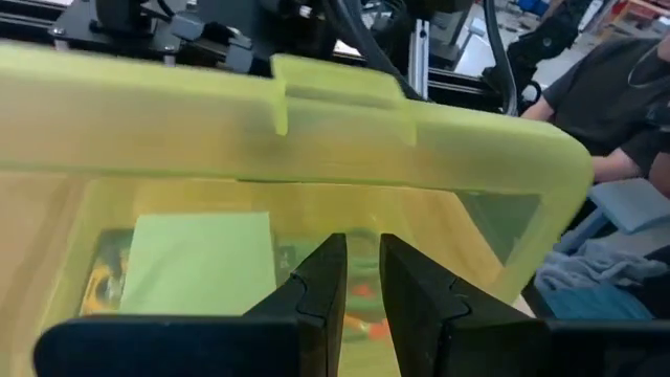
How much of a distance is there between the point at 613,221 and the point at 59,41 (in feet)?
2.708

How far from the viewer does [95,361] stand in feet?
0.116

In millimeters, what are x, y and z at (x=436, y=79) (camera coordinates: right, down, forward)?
(164, -188, 564)

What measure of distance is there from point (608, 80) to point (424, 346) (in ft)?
4.149

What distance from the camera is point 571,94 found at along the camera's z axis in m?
1.085

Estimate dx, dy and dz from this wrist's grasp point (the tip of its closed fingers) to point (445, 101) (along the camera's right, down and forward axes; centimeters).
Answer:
(16.9, -16.9, 45.2)

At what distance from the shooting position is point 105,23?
1.252 feet

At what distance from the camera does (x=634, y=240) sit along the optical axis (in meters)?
0.748

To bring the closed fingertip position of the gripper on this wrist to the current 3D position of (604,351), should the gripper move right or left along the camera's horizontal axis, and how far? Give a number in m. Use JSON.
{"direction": "right", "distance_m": 0.019}

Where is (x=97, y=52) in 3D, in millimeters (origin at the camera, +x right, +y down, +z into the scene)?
(-272, -158, 381)

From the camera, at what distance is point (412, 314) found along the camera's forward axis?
7.5 centimetres

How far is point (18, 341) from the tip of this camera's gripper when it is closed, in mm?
201

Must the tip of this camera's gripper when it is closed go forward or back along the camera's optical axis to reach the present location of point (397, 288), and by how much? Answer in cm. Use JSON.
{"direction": "back", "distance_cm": 2.5}

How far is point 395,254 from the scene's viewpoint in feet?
0.285

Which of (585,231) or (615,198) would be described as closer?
(615,198)

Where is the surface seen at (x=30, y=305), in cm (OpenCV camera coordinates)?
(-17.8, 6.6, 19.5)

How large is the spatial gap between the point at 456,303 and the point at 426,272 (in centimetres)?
1.4

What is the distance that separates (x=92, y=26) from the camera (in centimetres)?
37.8

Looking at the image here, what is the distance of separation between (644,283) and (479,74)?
528 millimetres

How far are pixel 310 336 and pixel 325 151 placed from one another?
0.078m

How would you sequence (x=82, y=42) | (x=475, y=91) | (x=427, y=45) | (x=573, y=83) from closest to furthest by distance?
(x=82, y=42), (x=427, y=45), (x=475, y=91), (x=573, y=83)

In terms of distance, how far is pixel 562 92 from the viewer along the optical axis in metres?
1.109

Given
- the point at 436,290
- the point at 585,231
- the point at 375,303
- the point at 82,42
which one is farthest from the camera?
the point at 585,231

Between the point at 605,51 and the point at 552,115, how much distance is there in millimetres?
224

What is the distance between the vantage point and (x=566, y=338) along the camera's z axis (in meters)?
0.036

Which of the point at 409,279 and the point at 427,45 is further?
the point at 427,45

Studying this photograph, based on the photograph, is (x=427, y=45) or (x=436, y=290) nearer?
(x=436, y=290)
